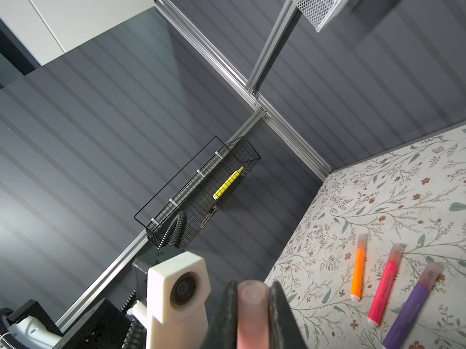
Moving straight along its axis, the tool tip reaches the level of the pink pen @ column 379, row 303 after 13.1cm.
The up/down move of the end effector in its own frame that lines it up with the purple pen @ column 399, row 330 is 19.8cm down.
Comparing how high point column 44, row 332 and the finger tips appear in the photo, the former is lower.
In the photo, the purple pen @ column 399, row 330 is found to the right of the gripper.
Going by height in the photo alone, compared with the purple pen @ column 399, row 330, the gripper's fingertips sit higher.
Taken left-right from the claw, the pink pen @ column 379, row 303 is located 19.1cm to the right.
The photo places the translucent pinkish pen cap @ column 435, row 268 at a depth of 28.3cm.
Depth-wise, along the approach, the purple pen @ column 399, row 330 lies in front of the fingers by 8.8cm.
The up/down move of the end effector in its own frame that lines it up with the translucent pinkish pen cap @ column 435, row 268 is 14.6cm down.
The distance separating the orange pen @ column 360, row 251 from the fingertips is 38.8cm.
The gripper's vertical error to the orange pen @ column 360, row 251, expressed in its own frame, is 21.9cm down.
